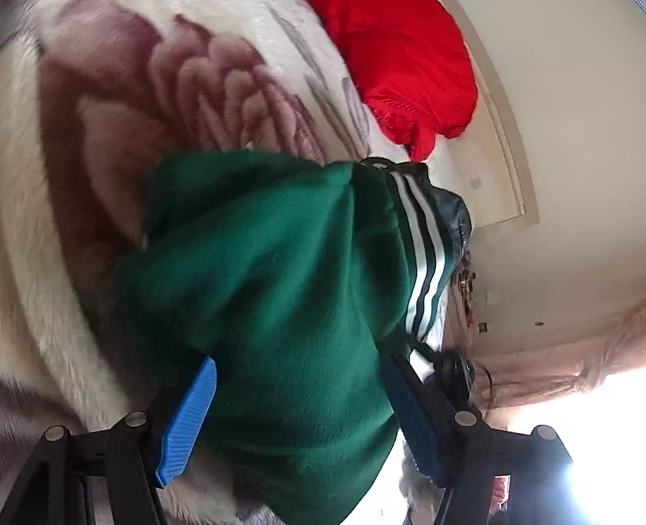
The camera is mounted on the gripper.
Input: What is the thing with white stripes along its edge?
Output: It is a green garment with a striped ribbed band.
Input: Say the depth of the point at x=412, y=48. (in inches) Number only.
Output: 28.3
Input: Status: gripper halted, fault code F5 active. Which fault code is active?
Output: Fault code F5.
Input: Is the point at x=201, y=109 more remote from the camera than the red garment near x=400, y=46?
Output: No
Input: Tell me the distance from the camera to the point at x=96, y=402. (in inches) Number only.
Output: 5.0
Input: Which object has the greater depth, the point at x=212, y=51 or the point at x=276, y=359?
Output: point at x=212, y=51
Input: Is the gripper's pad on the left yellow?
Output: No, it's blue.
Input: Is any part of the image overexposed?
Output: Yes, the lower right corner is washed out by bright light.
